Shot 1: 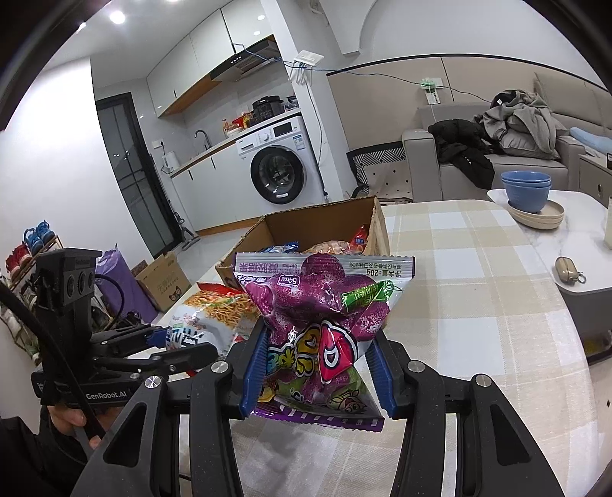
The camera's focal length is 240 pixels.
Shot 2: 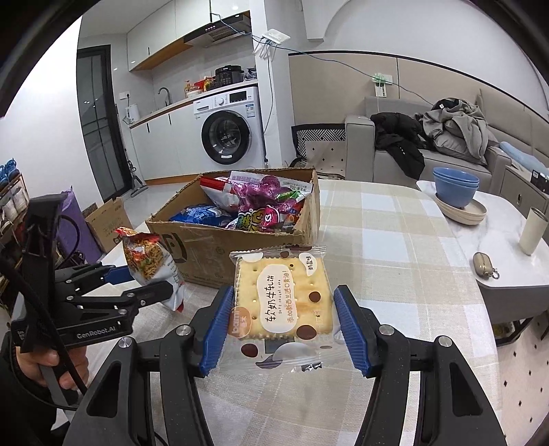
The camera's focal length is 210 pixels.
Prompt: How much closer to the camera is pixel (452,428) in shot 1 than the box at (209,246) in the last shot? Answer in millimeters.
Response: 86 millimeters.

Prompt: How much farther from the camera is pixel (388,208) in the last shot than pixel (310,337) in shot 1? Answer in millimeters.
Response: 331 millimeters.

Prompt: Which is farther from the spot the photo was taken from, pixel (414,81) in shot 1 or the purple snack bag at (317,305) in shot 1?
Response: Pixel (414,81) in shot 1.

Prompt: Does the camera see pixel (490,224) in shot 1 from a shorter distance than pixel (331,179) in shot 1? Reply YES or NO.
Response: YES.

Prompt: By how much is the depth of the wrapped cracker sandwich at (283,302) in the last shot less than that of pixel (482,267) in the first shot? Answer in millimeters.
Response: 187 millimeters.

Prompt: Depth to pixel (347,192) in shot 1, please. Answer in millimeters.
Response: 2026 millimeters.

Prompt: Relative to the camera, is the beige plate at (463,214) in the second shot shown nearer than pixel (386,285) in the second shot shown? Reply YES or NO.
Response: NO.

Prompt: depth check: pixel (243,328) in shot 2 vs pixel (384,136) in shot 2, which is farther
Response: Pixel (384,136) in shot 2.

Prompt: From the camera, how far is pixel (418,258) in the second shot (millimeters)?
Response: 301 millimeters.

